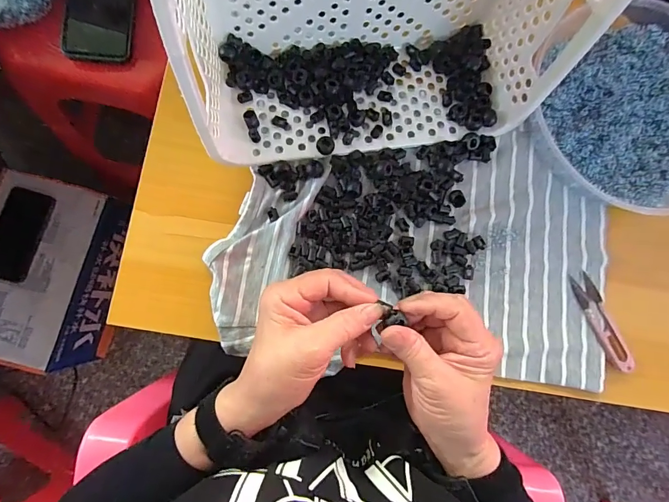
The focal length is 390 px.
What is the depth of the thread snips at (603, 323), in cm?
38.3
